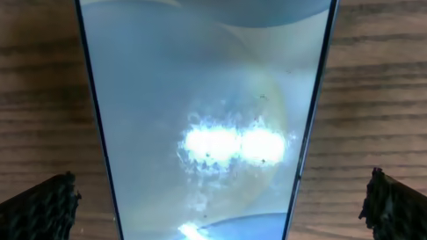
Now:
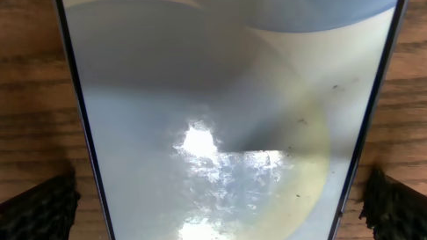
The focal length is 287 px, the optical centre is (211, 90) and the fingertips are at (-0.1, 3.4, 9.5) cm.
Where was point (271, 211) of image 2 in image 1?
[243, 174]
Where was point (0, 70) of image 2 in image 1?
[28, 54]
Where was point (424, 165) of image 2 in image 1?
[370, 140]
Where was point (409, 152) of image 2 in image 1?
[357, 128]
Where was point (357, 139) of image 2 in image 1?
[308, 112]
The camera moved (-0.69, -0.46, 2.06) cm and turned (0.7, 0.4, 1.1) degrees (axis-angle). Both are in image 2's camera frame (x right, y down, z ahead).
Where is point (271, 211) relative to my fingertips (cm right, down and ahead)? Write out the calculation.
In image 1: (243, 174)
Lens distortion: small
Corrected for the turn = (243, 174) rotated by (-0.7, -0.4, -1.1) degrees = (243, 177)
Shift in y = 177 − 211 = -34 px
Pixels from centre = 177 − 90 = 87 px
Depth = (focal length × move down − pixels from centre × move ahead) ÷ shift = (287 × (-0.46) − 87 × 2.06) ÷ (-34) = (-132.02 − 179.22) ÷ (-34) = -311.24 ÷ (-34) = 9.2 cm
Right of the camera = (x − centre x) × depth ÷ focal length = (271 − 211) × 9.2 ÷ 287 = 1.9 cm
Down from the camera = (y − centre y) × depth ÷ focal length = (211 − 90) × 9.2 ÷ 287 = 3.9 cm
Offset = (right, down, depth) − fingertips = (1.9, 3.9, 9.2) − (-0.1, 3.4, 9.5) = (2.0, 0.5, -0.3) cm
Between the fingers? maybe
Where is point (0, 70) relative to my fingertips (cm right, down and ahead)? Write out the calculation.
In image 1: (28, 54)
Lens distortion: small
Corrected for the turn = (28, 54) rotated by (-0.7, -0.4, -1.1) degrees = (25, 61)
Shift in x = 25 − 0 = 25 px
Pixels from centre = 25 − 211 = -186 px
Depth = (focal length × move right − pixels from centre × move ahead) ÷ shift = (287 × (-0.69) − (-186) × 2.06) ÷ 25 = (-198.03 − (-383.16)) ÷ 25 = 185.13 ÷ 25 = 7.4 cm
Right of the camera = (x − centre x) × depth ÷ focal length = (0 − 211) × 7.4 ÷ 287 = -5.4 cm
Down from the camera = (y − centre y) × depth ÷ focal length = (70 − 90) × 7.4 ÷ 287 = -0.5 cm
Offset = (right, down, depth) − fingertips = (-5.4, -0.5, 7.4) − (-0.1, 3.4, 9.5) = (-5.3, -3.9, -2.1) cm
Between the fingers? no
